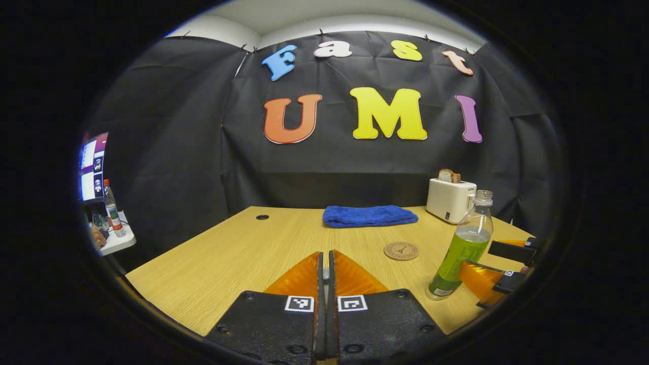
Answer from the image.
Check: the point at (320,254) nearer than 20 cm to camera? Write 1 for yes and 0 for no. 1
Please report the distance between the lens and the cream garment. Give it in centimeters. not in view
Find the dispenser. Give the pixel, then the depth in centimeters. not in frame
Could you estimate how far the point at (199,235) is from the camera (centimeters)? 38.7 cm
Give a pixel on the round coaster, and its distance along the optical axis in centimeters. (401,251), 32.6 cm
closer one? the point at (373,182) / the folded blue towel the folded blue towel
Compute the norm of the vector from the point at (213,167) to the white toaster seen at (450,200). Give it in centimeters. 107.5 cm
